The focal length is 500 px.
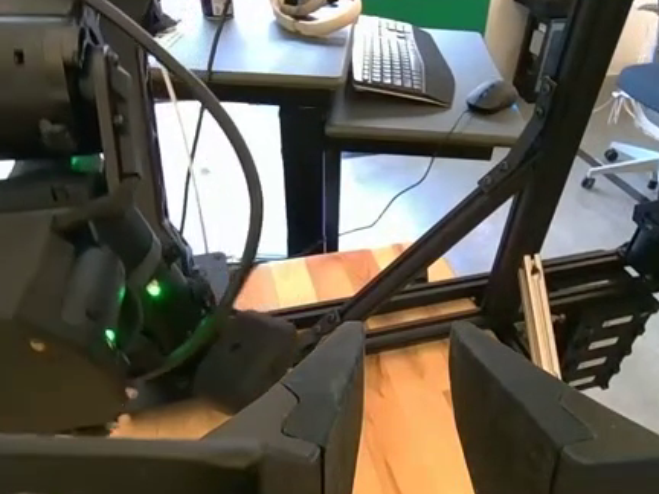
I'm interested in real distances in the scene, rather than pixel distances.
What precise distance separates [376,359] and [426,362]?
0.056 meters

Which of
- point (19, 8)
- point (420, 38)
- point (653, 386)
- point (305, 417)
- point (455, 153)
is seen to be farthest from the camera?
point (653, 386)

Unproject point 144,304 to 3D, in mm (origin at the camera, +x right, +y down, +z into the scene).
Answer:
(-104, 32, 283)

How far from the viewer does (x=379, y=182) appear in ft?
7.884

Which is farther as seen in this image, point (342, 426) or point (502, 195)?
point (502, 195)

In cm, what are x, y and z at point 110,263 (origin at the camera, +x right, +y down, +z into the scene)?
(-9.7, 0.7, 22.5)

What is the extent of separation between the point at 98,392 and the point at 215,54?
776mm

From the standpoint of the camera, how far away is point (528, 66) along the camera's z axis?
3361 mm

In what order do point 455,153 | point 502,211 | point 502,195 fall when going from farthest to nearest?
point 455,153
point 502,211
point 502,195

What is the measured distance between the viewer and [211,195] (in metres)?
2.252

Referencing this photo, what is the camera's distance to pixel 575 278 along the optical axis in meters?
0.632

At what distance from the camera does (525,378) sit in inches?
2.93

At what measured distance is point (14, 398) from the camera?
0.633 ft

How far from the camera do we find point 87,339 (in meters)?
0.192

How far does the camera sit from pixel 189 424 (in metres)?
0.483

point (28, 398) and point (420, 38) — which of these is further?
point (420, 38)

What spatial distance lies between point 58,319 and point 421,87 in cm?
84.9

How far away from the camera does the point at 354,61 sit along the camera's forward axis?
38.18 inches

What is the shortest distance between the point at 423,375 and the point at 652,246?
14.00 inches

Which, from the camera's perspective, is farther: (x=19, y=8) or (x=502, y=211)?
(x=502, y=211)

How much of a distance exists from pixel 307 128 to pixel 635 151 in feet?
7.952

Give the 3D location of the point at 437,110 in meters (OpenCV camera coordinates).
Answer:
(0.199, -0.251, 0.904)

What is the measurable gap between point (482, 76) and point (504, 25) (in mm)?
2679
